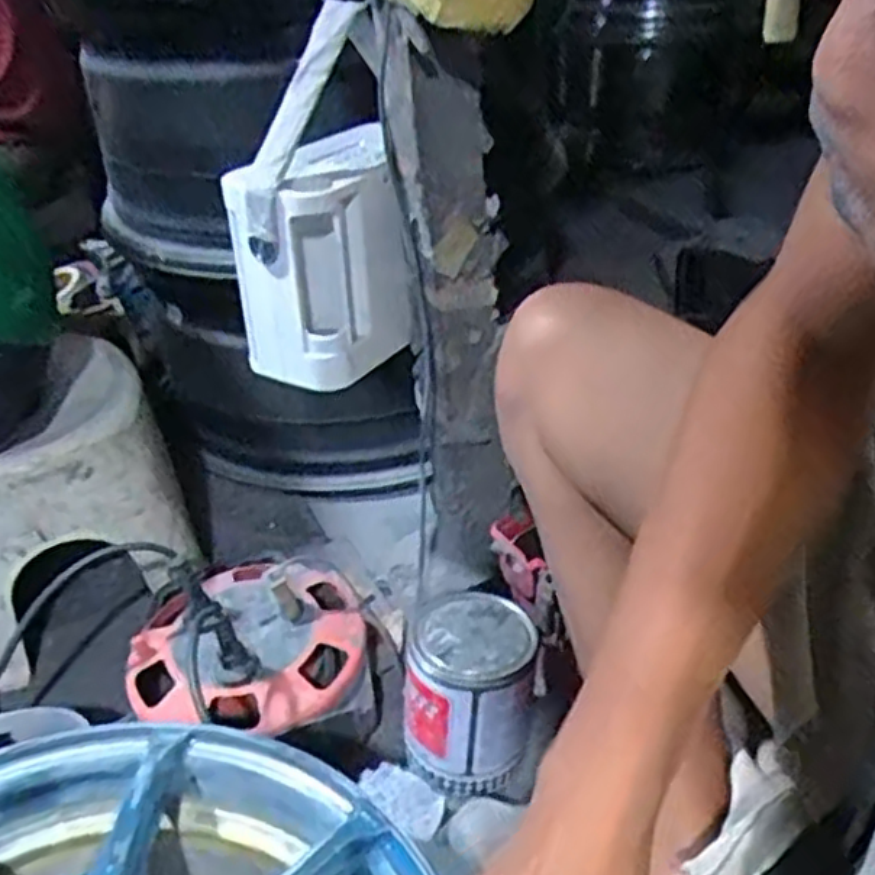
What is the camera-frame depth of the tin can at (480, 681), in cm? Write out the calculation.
Edge pixels: (474, 591), (467, 796)
Actual size parallel to the image plane ≈ 17.1 cm
Size in the image = √((474 - 467)² + (796 - 591)²) = 205 px
Focal length ≈ 890 px
Distance from the camera = focal length · actual size / size in the image = 890 · 17.1 / 205 = 74.2 cm
